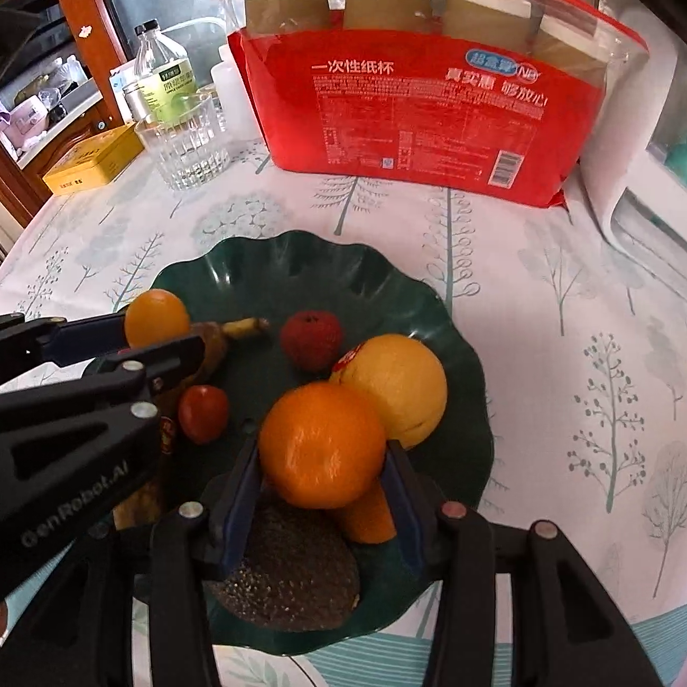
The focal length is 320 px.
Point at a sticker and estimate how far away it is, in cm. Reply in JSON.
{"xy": [348, 359], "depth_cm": 14.2}
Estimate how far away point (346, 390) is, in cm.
11.3
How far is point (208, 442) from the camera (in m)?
0.159
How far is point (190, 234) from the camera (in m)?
0.250
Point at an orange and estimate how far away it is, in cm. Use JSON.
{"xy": [322, 444], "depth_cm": 9.8}
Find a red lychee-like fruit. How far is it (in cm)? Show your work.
Pixel: (312, 339)
Edge pixels: (279, 342), (342, 342)
Span in pixels = 342 - 279 = 63 px
Real span ≈ 3.3 cm
Depth = focal length * real span / span in pixels = 320 * 3.3 / 63 = 16.8 cm
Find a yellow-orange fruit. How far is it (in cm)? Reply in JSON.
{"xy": [157, 317], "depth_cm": 12.7}
